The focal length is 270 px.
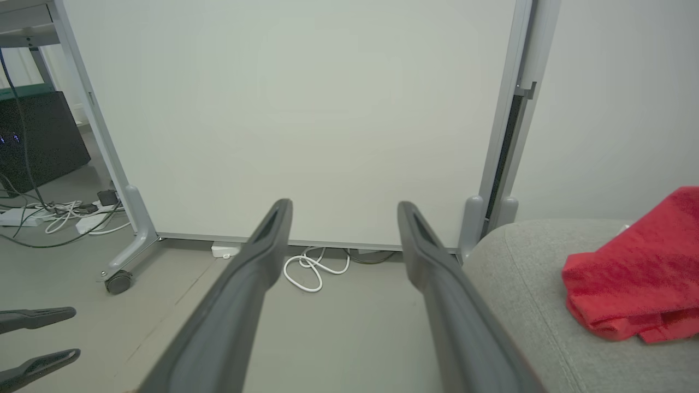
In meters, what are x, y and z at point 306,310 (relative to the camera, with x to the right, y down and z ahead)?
(-0.099, 0.285, 0.659)

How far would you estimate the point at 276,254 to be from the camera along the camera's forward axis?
3.30 inches

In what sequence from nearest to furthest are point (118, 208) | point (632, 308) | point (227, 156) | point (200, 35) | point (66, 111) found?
point (632, 308)
point (200, 35)
point (227, 156)
point (118, 208)
point (66, 111)

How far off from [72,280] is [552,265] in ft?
3.82

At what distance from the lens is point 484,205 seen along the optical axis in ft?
2.16

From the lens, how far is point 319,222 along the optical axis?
741 mm

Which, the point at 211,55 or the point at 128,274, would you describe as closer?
the point at 211,55

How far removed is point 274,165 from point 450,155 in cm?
42.7

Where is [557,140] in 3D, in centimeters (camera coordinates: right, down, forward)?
(45.5, -12.1, 55.9)

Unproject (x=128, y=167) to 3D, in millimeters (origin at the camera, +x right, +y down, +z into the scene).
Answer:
(-618, -82, 737)

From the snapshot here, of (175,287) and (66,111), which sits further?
(66,111)

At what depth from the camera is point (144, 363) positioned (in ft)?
1.77

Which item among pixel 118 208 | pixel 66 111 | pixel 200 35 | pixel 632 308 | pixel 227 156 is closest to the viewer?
pixel 632 308

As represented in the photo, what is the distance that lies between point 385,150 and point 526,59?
32.9 centimetres

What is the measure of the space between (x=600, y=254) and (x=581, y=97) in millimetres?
464

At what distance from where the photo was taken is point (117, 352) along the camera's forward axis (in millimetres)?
565

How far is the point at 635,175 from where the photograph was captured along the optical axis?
565 millimetres

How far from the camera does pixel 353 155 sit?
63.7cm

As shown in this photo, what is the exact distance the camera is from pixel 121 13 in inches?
21.58

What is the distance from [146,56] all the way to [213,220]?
0.44 m

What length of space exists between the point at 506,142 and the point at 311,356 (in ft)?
2.07

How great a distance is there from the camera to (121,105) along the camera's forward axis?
25.62 inches

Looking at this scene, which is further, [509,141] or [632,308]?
[509,141]
